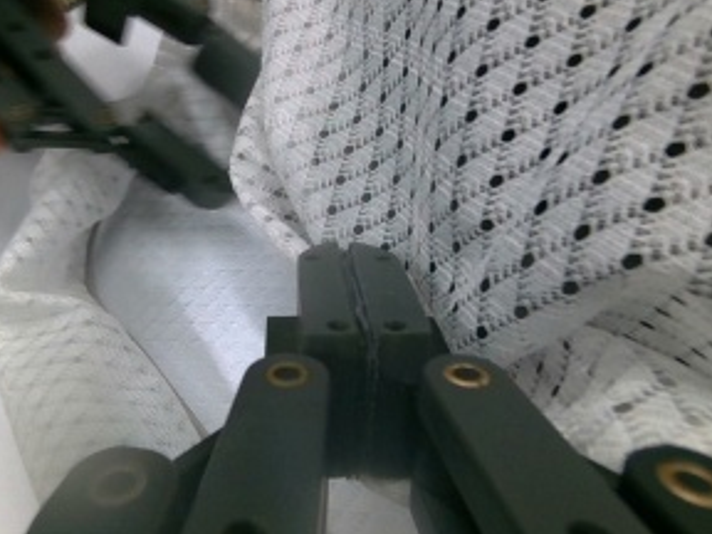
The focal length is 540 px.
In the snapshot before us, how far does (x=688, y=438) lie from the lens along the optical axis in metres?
0.08

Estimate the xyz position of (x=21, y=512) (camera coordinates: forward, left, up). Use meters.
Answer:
(0.147, 0.098, -0.072)

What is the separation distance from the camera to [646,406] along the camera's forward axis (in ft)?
0.28

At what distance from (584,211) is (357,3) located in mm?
58

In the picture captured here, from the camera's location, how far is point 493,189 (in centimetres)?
8.9

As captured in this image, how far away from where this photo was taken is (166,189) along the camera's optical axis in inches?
6.73

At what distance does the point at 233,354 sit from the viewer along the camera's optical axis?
0.16 metres

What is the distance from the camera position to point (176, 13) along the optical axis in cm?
18.1

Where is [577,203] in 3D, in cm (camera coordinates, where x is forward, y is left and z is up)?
(9.2, -3.6, 1.0)

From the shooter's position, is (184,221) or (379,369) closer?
(379,369)

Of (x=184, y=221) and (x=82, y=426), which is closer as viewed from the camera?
(x=82, y=426)

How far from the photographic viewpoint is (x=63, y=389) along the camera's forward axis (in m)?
0.15

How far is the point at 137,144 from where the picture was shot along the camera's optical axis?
160 mm

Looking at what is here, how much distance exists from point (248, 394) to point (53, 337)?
12.9 centimetres

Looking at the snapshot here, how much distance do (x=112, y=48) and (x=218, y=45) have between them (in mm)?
91

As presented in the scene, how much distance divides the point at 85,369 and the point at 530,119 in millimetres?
143

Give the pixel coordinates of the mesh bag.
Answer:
(577, 147)
